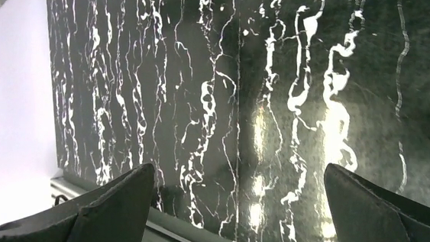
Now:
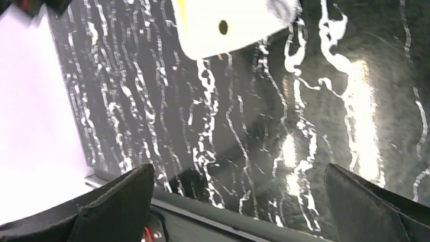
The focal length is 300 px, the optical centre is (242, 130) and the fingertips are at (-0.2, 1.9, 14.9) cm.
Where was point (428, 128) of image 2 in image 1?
[408, 179]
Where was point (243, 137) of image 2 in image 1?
[235, 163]
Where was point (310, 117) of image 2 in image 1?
[303, 154]
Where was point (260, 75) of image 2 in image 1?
[262, 108]
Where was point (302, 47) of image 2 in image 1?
[305, 91]
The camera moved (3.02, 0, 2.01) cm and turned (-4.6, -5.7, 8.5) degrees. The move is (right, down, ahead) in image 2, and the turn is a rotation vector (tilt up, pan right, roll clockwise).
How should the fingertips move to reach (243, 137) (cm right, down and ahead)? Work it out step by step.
Match in image 1: (235, 163)
Lens distortion: small
With the camera's turn undone = (235, 163) rotated by (4.6, 5.7, -8.5) degrees = (268, 137)
Shift in x = 268 − 243 = 25 px
Pixels from centre = 268 − 242 = 26 px
Depth = (focal length × move right − pixels from centre × move ahead) ÷ shift = (300 × 3.02 − 26 × 2.01) ÷ 25 = (906 − 52.26) ÷ 25 = 853.74 ÷ 25 = 34.1 cm
Right of the camera = (x − centre x) × depth ÷ focal length = (243 − 242) × 34.1 ÷ 300 = 0.1 cm
Down from the camera = (y − centre y) × depth ÷ focal length = (137 − 130) × 34.1 ÷ 300 = 0.8 cm
Offset = (right, down, depth) − fingertips = (0.1, 0.8, 34.1) − (-0.2, 1.9, 14.9) = (0.3, -1.1, 19.2) cm
If I closed now, would that point be between the fingertips? no
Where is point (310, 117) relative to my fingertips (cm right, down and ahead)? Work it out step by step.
Match in image 1: (303, 154)
Lens distortion: small
With the camera's turn undone = (303, 154) rotated by (4.6, 5.7, -8.5) degrees = (336, 118)
Shift in x = 336 − 310 = 26 px
Pixels from centre = 336 − 242 = 94 px
Depth = (focal length × move right − pixels from centre × move ahead) ÷ shift = (300 × 3.02 − 94 × 2.01) ÷ 26 = (906 − 188.94) ÷ 26 = 717.06 ÷ 26 = 27.6 cm
Right of the camera = (x − centre x) × depth ÷ focal length = (310 − 242) × 27.6 ÷ 300 = 6.3 cm
Down from the camera = (y − centre y) × depth ÷ focal length = (117 − 130) × 27.6 ÷ 300 = -1.2 cm
Offset = (right, down, depth) − fingertips = (6.3, -1.2, 27.6) − (-0.2, 1.9, 14.9) = (6.5, -3.1, 12.7) cm
If I closed now, would that point be between the fingertips? no
